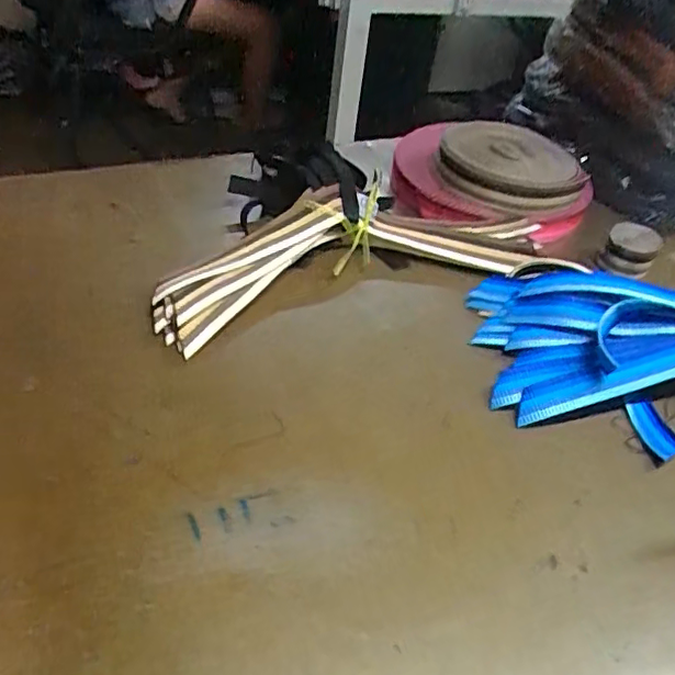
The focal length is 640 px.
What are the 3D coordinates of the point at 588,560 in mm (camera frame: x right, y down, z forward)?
(142, 126, 361)

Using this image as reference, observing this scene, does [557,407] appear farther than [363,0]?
No

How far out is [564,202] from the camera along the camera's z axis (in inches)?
23.91

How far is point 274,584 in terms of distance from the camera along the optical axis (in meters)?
0.330

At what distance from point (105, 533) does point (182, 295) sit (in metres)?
0.181

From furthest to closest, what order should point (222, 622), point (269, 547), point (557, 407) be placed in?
1. point (557, 407)
2. point (269, 547)
3. point (222, 622)

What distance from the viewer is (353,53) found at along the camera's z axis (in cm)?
130.2

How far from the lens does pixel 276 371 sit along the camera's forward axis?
0.443m

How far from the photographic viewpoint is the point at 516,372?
1.493 feet

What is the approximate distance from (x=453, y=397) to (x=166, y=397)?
196 mm

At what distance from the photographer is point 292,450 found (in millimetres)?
398

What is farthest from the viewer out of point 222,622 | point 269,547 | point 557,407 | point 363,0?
point 363,0

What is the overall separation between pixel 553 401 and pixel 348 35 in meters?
1.059

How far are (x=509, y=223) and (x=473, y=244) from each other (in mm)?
40

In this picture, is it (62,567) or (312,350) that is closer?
(62,567)

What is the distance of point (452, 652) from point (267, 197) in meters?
0.415

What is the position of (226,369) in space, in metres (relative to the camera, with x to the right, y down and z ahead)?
(-0.077, 0.022, 0.442)

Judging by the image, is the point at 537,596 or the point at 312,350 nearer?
the point at 537,596

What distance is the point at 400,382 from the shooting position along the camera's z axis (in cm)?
45.1

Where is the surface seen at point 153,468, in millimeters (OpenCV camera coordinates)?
(-109, 77, 378)

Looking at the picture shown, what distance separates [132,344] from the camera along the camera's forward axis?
1.506ft

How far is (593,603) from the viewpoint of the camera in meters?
0.342

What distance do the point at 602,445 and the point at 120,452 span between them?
31.4cm
